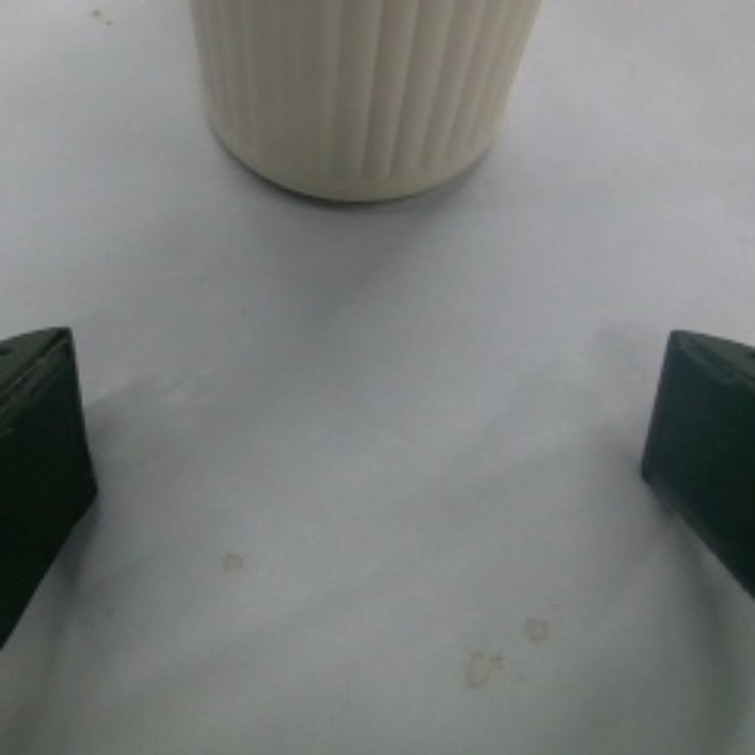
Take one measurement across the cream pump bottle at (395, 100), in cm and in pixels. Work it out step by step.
Real size ≈ 5.1 cm
Edges: (206, 100), (504, 100)
Size in pixels = 504 - 206 = 298 px
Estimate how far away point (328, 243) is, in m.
0.119
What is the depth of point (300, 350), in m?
0.111
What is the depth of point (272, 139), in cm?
11.3
